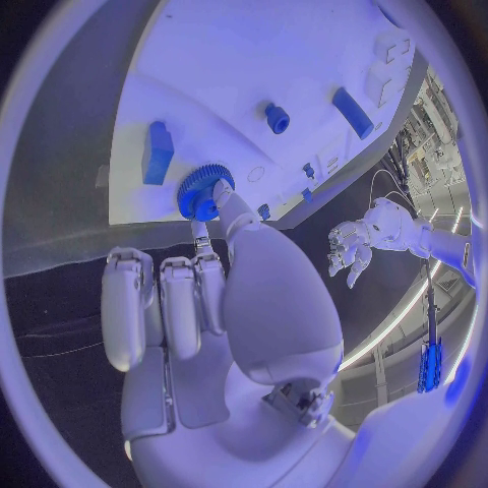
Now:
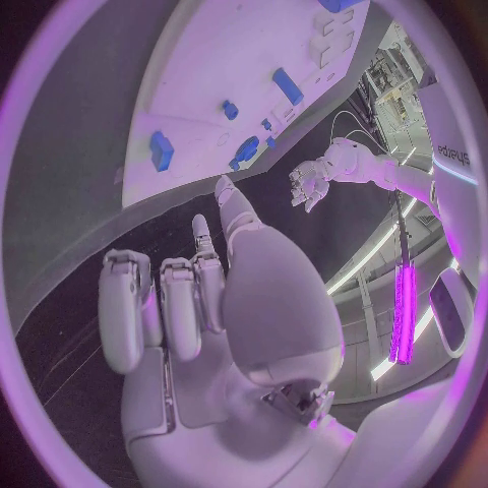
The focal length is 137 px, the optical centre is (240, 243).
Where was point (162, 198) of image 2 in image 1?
[167, 230]
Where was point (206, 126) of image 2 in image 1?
[237, 143]
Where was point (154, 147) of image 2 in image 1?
[147, 141]
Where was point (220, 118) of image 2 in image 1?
[259, 130]
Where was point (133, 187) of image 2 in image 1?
[122, 200]
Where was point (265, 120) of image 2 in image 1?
[308, 165]
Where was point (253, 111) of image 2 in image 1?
[301, 141]
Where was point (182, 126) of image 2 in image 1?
[199, 127]
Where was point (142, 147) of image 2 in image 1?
[133, 141]
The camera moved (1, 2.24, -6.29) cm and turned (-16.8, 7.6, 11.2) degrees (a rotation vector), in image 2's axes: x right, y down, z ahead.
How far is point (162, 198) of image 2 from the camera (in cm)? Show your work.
In image 1: (167, 230)
Lens distortion: too large to triangulate
Depth ≈ 21.3 cm
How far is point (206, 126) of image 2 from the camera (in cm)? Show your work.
In image 1: (237, 143)
Lens distortion: too large to triangulate
Depth ≈ 14.2 cm
